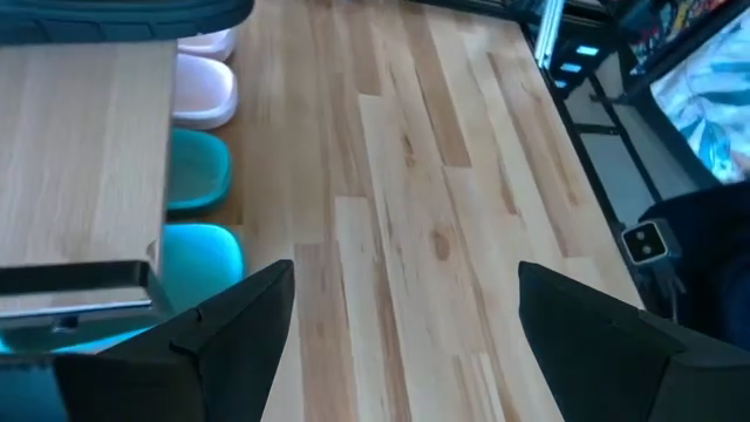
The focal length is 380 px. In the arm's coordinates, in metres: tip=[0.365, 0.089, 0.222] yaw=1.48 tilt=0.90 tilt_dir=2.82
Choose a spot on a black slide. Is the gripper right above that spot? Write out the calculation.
Black slide: at (38, 21)
Going straight down, the gripper lands at: (312, 376)
Offset right in the picture ≈ -0.174 m
Offset up in the picture ≈ 0.145 m
Picture right, in the arm's axes = (cos(yaw), sin(yaw)) = (cos(1.48), sin(1.48)) = (0.091, 0.996)
Picture up, in the arm's axes = (-sin(yaw), cos(yaw)) = (-0.996, 0.091)
Move = offset right * picture right + offset up * picture up = -0.174 * (0.091, 0.996) + 0.145 * (-0.996, 0.091) = (-0.160, -0.160) m
New position = tip + move = (0.365, 0.089) + (-0.160, -0.160) = (0.205, -0.071) m
Distance to move = sqrt((-0.160)^2 + (-0.160)^2) = 0.226 m
Lined up (within 0.02 m)? 0.226 >= 0.02, so no
